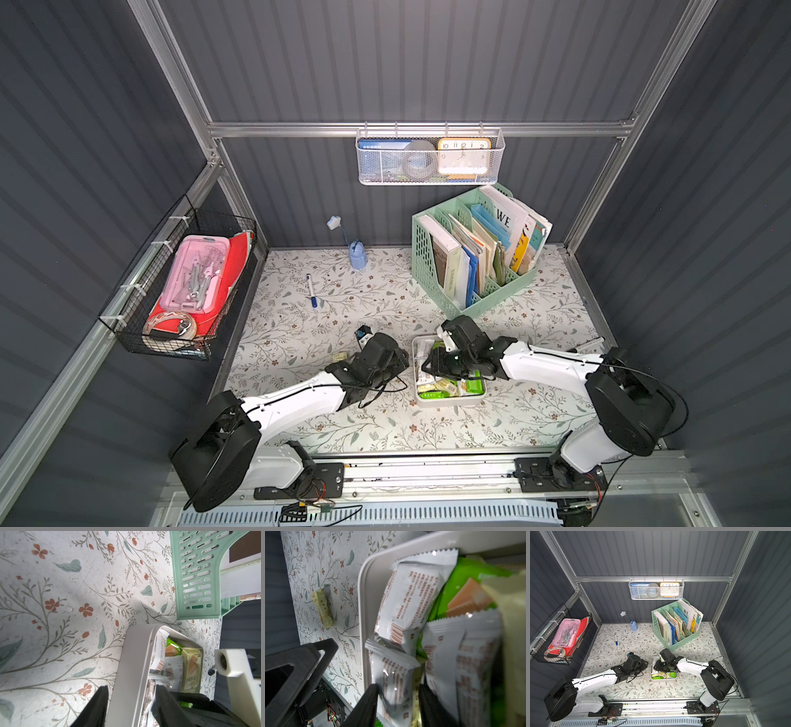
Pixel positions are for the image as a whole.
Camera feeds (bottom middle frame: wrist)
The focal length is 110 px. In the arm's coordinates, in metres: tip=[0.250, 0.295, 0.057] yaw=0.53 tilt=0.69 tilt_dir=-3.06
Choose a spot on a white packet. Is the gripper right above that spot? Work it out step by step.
White packet: at (393, 680)
Where the gripper would land: (400, 689)
Gap right in the picture ≈ 0.007 m (as if seen from straight overhead; perspective puts the point's pixel left of the landing spot)
Gap up in the picture ≈ 0.019 m
Picture right, in the arm's axes = (cos(yaw), sin(yaw)) = (cos(0.53), sin(0.53)) = (0.863, 0.506)
Picture up, in the arm's axes = (-sin(yaw), cos(yaw)) = (-0.506, 0.863)
Move = gap right * picture right + gap up * picture up = 0.007 * (0.863, 0.506) + 0.019 * (-0.506, 0.863) = (-0.004, 0.020) m
Goal = tip + move = (0.250, 0.295) + (-0.004, 0.020) = (0.246, 0.315) m
Distance to move = sqrt((-0.004)^2 + 0.020^2) = 0.02040 m
Lined up (within 0.02 m)? 0.02040 >= 0.02, so no
